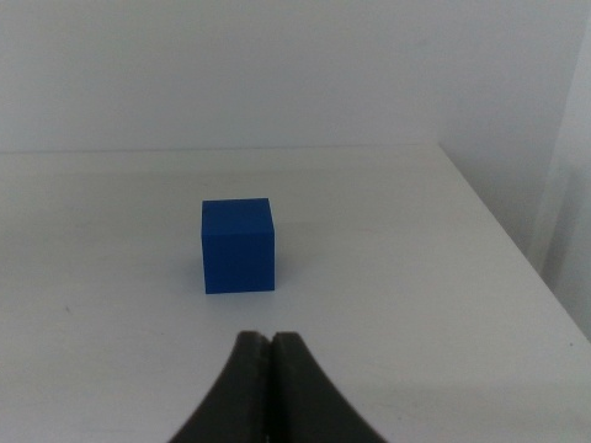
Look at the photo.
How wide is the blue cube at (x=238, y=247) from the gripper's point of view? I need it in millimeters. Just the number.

49

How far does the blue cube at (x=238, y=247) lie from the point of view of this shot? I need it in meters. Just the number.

0.384

